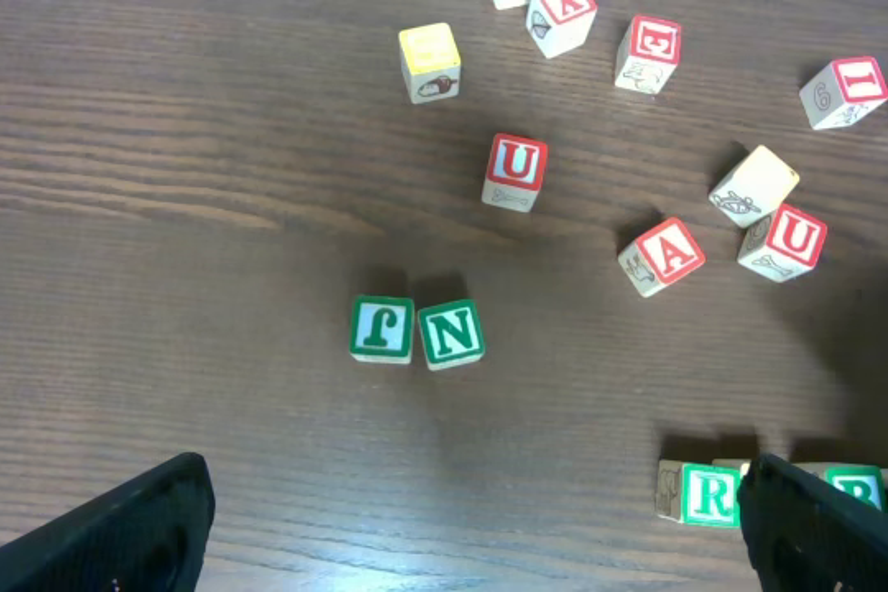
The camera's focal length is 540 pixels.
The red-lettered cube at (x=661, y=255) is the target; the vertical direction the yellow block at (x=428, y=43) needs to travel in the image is down.
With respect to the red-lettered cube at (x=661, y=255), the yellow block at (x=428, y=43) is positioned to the left in the frame.
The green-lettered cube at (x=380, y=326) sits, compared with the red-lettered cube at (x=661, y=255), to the left in the photo.
